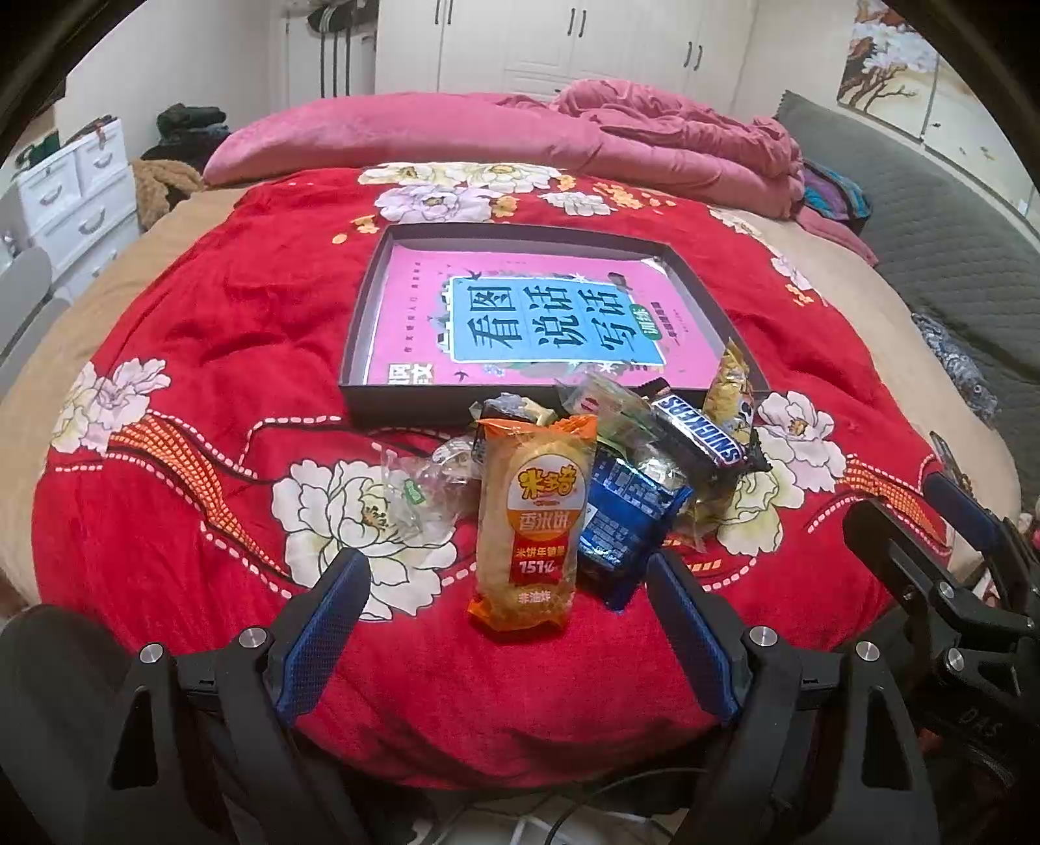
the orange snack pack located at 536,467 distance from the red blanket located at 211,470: 19.8 cm.
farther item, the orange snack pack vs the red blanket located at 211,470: The red blanket.
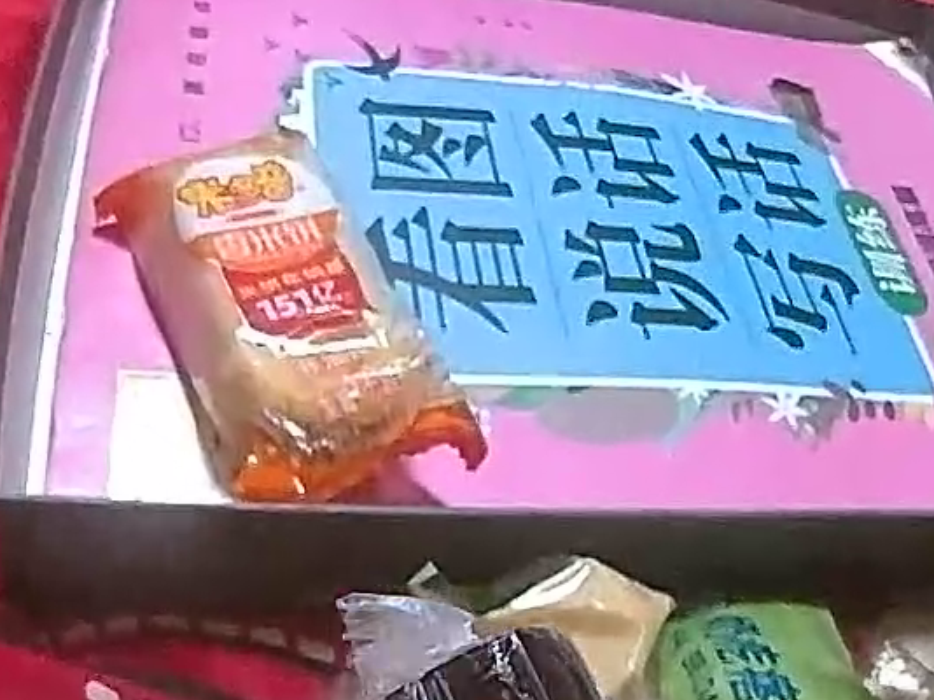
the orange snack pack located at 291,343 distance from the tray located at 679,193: 14.2 cm.
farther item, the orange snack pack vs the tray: The tray.
